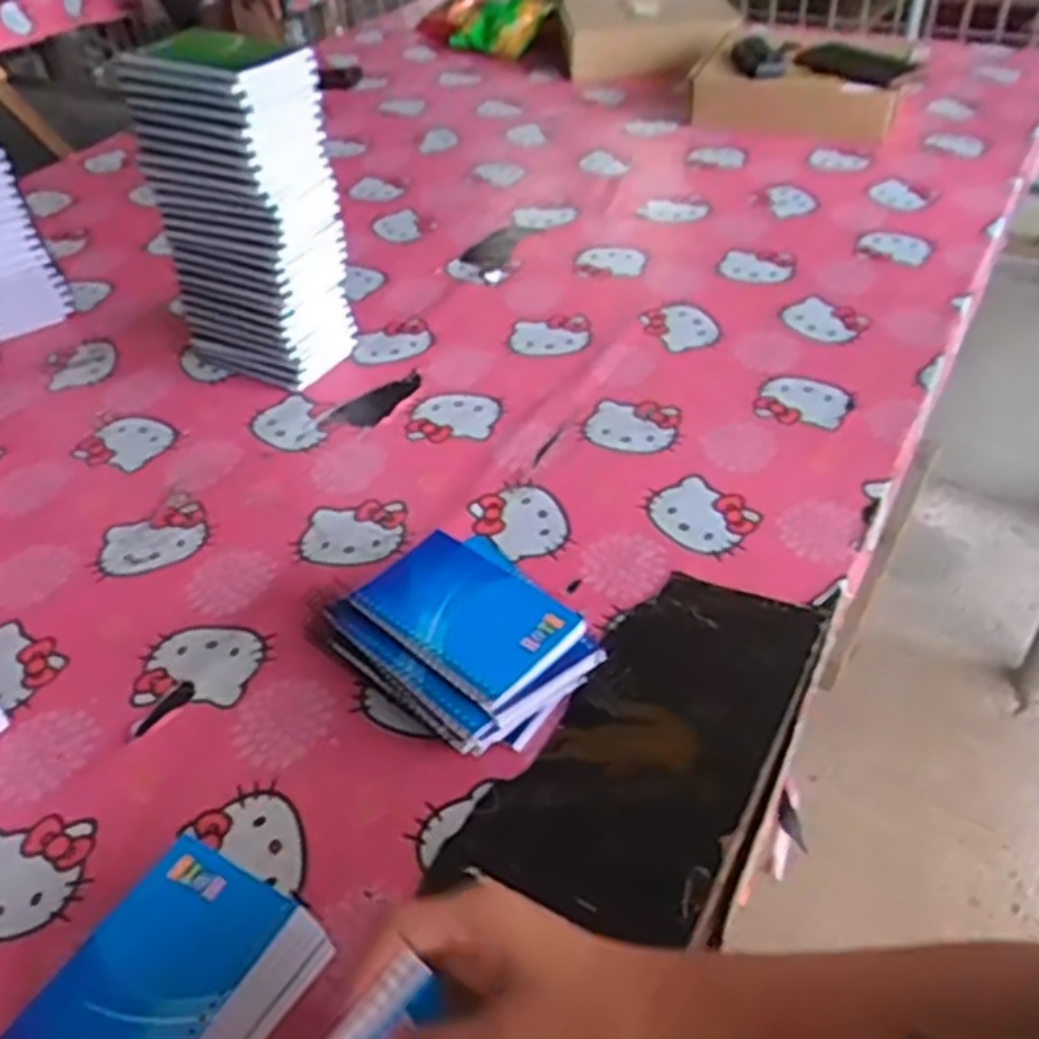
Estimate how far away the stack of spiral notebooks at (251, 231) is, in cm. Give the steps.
Opposite edges: (202, 29), (297, 390)
Physical size ~ 33.4 cm
Size in pixels = sqrt((297 - 202)**2 + (390 - 29)**2) = 373 px
Focal length ~ 930 px
Distance from the camera = focal length * physical size / size in pixels = 930 * 33.4 / 373 = 83.3 cm
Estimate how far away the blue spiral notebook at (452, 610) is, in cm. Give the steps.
Opposite edges: (399, 558), (545, 671)
Physical size ~ 11.5 cm
Size in pixels = sqrt((545 - 399)**2 + (671 - 558)**2) = 185 px
Distance from the camera = focal length * physical size / size in pixels = 930 * 11.5 / 185 = 57.8 cm
